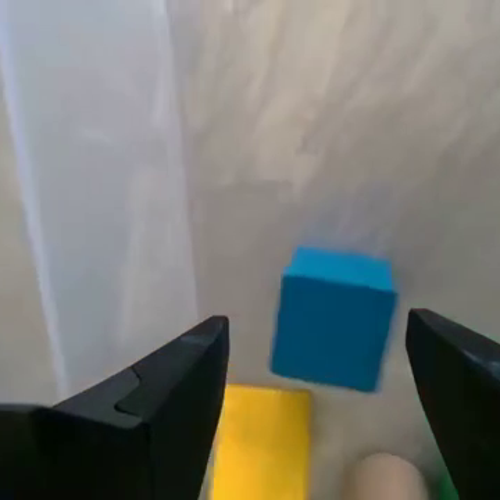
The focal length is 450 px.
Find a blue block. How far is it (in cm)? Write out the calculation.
Location: (336, 290)
Endpoints: (279, 308), (387, 328)
Span in the image = √((387 - 279)² + (328 - 308)²) = 110 px
Physical span ≈ 2.9 cm
Distance from the camera = focal length × physical span / span in the image = 450 × 2.9 / 110 = 11.9 cm
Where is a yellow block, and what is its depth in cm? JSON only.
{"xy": [263, 449], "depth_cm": 14.9}
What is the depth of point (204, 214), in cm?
15.0
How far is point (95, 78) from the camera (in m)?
0.143
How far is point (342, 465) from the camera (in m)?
0.166
